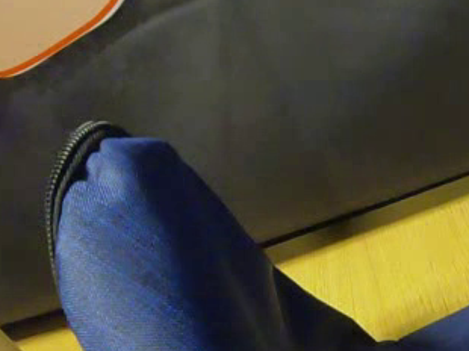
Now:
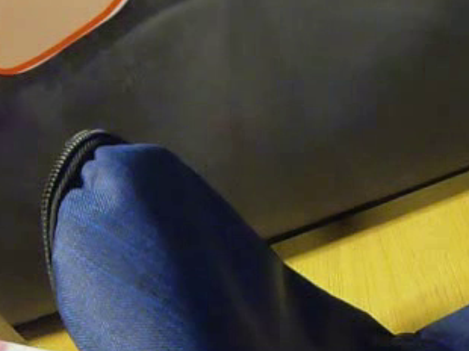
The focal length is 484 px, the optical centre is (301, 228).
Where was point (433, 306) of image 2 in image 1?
[417, 315]
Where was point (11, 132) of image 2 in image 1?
[2, 134]
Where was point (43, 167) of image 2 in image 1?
[41, 163]
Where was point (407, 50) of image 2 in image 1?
[397, 60]
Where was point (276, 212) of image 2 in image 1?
[265, 219]
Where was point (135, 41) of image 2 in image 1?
[126, 46]
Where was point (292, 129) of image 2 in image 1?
[281, 136]
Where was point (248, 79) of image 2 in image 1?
[238, 86]
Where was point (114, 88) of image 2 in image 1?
[105, 93]
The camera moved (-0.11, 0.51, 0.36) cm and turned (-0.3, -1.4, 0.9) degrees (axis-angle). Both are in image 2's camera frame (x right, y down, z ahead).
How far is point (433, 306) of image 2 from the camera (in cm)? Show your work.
Match in image 1: (417, 315)
Lens distortion: too large to triangulate
Depth by eye ≈ 38.3 cm
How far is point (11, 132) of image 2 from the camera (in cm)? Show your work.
Match in image 1: (2, 134)
Lens distortion: too large to triangulate
Depth by eye ≈ 38.4 cm
